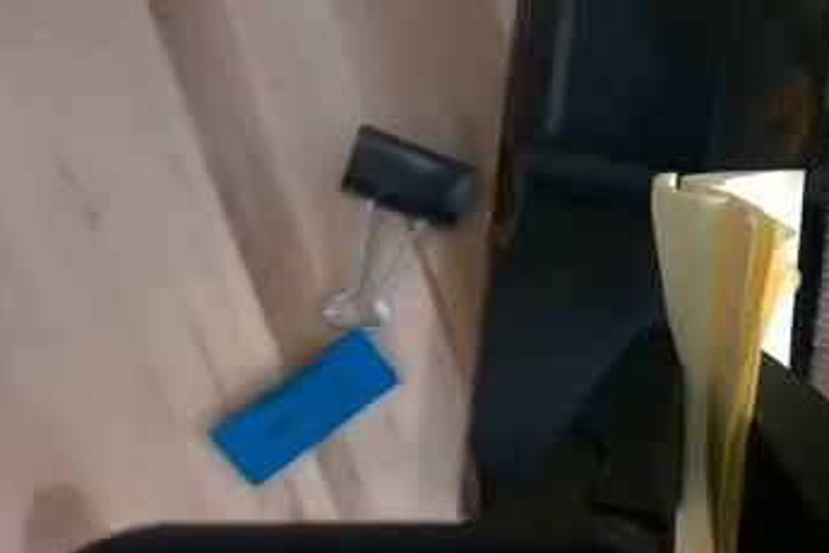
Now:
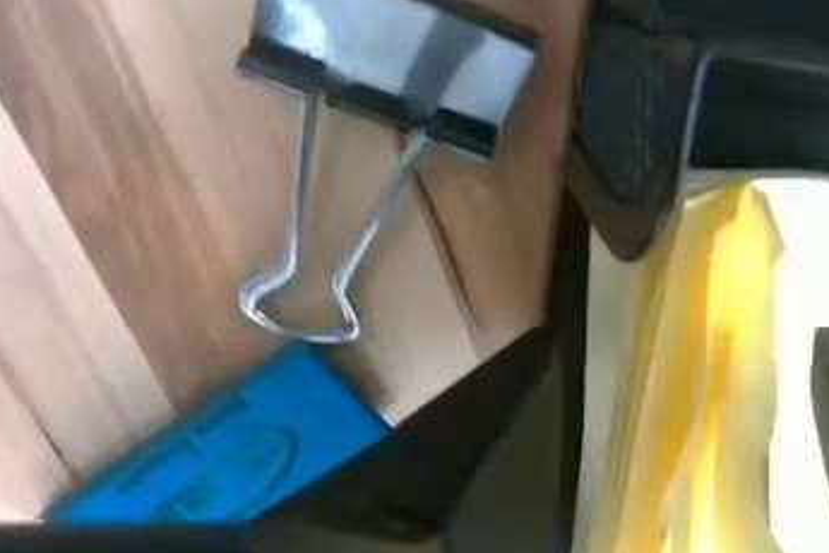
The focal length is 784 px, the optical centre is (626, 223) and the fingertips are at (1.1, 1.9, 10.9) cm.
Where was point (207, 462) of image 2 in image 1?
[303, 397]
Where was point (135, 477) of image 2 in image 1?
[262, 407]
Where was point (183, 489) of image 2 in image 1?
[289, 412]
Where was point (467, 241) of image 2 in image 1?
[439, 275]
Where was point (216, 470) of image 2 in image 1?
[307, 401]
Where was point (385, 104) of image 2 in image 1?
[405, 205]
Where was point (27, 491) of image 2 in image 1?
[203, 422]
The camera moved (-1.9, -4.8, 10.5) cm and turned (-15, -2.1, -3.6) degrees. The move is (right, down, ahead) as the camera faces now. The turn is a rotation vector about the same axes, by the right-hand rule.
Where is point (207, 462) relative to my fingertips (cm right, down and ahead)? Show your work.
Same point in image 1: (303, 397)
Lens distortion: small
With the camera's turn undone = (303, 397) rotated by (15, 2.1, 3.6) degrees = (339, 169)
Parallax in y = 169 - 462 = -293 px
Pixels from centre = 169 - 223 = -54 px
Depth = (focal length * move down - pixels from centre * move ahead) / parallax = (784 * (-4.8) - (-54) * 10.5) / (-293) = (-3763.2 - (-567)) / (-293) = -3196.2 / (-293) = 10.9 cm
Right of the camera = (x - centre x) * depth / focal length = (207 - 626) * 10.9 / 784 = -5.8 cm
Down from the camera = (y - centre y) * depth / focal length = (462 - 223) * 10.9 / 784 = 3.3 cm
From the fingertips = (right, down, depth) - fingertips = (-5.8, 3.3, 10.9) - (1.1, 1.9, 10.9) = (-6.9, 1.4, 0.0) cm
Between the fingers? no
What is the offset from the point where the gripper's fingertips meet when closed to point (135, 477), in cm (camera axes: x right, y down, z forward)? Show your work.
Same point in image 1: (262, 407)
Lens distortion: small
With the camera's turn undone = (262, 407) rotated by (15, 2.1, 3.6) degrees = (300, 176)
Parallax in y = 176 - 477 = -301 px
Pixels from centre = 176 - 223 = -47 px
Depth = (focal length * move down - pixels from centre * move ahead) / parallax = (784 * (-4.8) - (-47) * 10.5) / (-301) = (-3763.2 - (-493.5)) / (-301) = -3269.7 / (-301) = 10.9 cm
Right of the camera = (x - centre x) * depth / focal length = (135 - 626) * 10.9 / 784 = -6.8 cm
Down from the camera = (y - centre y) * depth / focal length = (477 - 223) * 10.9 / 784 = 3.5 cm
From the fingertips = (right, down, depth) - fingertips = (-6.8, 3.5, 10.9) - (1.1, 1.9, 10.9) = (-7.9, 1.6, 0.0) cm
Between the fingers? no
